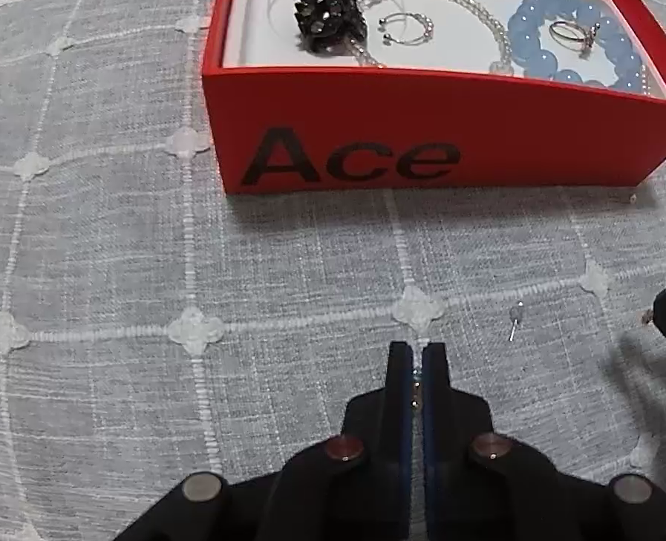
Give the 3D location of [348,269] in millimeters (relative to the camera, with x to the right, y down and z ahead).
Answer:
(5, 0, 149)

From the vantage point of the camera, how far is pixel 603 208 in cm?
16.4

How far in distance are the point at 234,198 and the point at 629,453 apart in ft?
0.544

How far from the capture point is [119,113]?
0.166m

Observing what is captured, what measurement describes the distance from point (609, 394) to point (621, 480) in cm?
8.5

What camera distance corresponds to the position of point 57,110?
16.5 centimetres

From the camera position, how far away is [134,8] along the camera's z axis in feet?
0.621

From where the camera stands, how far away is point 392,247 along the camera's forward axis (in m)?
0.153

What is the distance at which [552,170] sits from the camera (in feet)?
0.509

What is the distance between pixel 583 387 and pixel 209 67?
15.1 centimetres

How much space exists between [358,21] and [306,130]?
0.149ft

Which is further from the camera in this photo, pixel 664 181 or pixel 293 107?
pixel 664 181

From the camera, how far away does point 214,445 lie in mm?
125

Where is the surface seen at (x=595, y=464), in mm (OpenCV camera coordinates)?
(85, 68, 126)

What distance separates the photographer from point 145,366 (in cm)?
13.2

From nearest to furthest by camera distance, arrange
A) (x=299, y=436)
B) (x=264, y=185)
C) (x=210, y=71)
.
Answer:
1. (x=210, y=71)
2. (x=299, y=436)
3. (x=264, y=185)

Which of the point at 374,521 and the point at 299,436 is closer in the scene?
the point at 374,521

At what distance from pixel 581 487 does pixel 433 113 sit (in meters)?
0.103

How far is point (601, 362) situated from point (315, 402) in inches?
3.93

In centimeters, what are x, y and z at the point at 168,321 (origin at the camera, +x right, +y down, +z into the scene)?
(-5.2, 1.6, 13.8)

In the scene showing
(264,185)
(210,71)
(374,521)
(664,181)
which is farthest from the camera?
(664,181)

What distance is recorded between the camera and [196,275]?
5.69 inches

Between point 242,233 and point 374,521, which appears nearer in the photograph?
point 374,521
